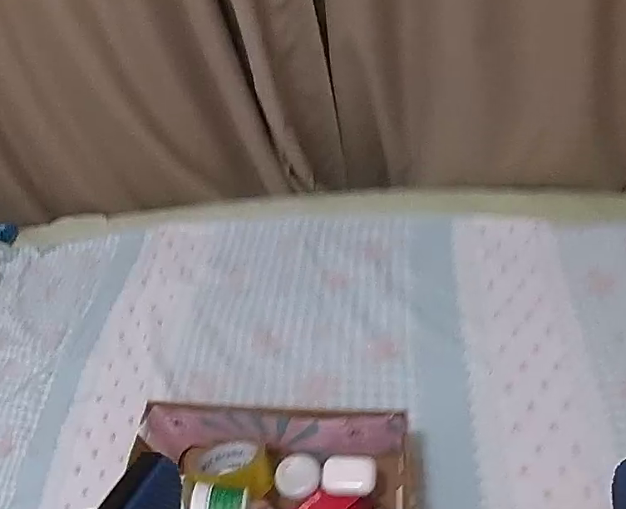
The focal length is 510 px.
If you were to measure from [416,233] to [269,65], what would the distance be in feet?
1.275

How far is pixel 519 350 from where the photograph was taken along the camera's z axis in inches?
25.12

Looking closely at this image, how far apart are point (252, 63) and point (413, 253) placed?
42.7 centimetres

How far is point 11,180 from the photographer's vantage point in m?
1.093

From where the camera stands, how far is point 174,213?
103.6 centimetres

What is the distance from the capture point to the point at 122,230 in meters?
1.006

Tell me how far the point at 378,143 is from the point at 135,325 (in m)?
0.573

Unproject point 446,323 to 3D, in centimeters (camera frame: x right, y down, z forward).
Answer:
(18.8, 9.6, 69.6)

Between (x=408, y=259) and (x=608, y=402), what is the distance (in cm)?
37.9

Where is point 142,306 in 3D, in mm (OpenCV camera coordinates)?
(-294, 82, 834)

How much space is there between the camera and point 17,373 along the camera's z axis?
0.775m

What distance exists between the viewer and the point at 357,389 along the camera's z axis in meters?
0.645

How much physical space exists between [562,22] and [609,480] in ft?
2.226

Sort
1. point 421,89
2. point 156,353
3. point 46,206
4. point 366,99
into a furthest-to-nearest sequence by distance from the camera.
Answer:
point 46,206 > point 366,99 > point 421,89 > point 156,353

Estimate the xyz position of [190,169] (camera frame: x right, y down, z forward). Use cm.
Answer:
(-25.5, -17.8, 102.5)

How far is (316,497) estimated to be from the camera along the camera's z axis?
1.659 feet

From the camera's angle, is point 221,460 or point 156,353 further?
point 156,353

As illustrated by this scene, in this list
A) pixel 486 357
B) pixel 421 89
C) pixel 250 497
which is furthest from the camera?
pixel 421 89

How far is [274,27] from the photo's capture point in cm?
84.2

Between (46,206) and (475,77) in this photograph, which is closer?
(475,77)

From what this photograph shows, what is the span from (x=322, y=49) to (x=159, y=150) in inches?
14.78

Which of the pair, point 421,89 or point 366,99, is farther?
point 366,99

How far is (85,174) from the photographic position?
106.9 centimetres
